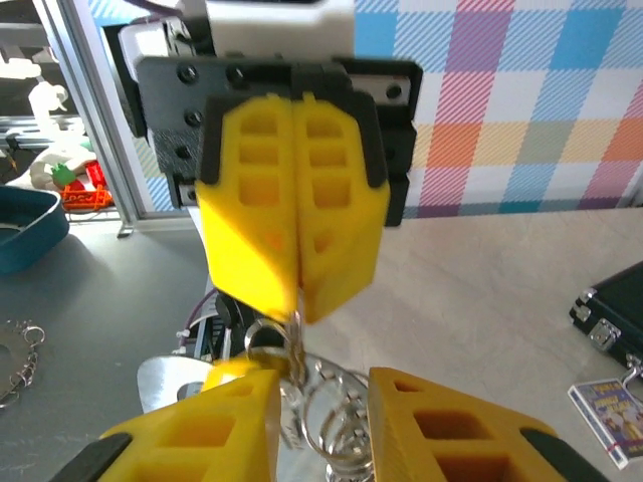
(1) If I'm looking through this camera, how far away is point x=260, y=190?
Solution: 10.2 centimeters.
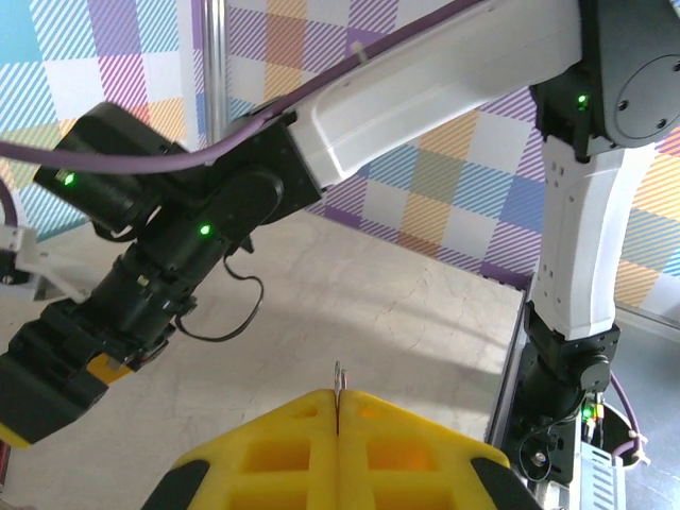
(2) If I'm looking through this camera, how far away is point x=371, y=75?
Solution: 24.1 centimeters.
